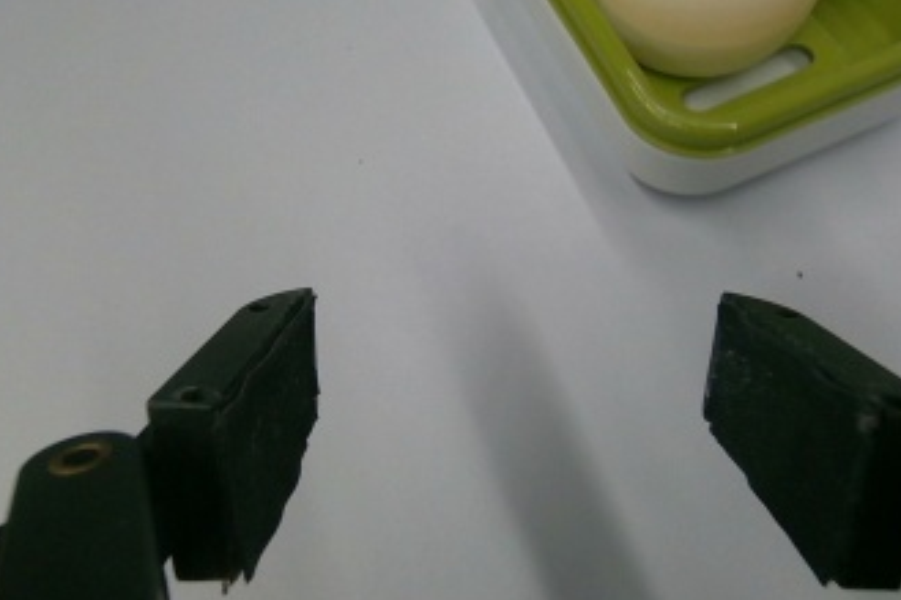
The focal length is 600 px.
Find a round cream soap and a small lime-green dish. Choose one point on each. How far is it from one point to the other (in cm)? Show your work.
Round cream soap: pixel (707, 12), depth ≈ 15.6 cm
Small lime-green dish: pixel (883, 31), depth ≈ 17.2 cm
Gap in the image plane ≈ 5.8 cm
Depth gap = 17.2 - 15.6 = 1.6 cm
Distance = √(gap in the image plane² + depth gap²) = √(5.8² + 1.6²) = 6.0 cm
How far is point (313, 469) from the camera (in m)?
0.167
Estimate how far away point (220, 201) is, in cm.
20.7
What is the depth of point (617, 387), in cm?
16.2
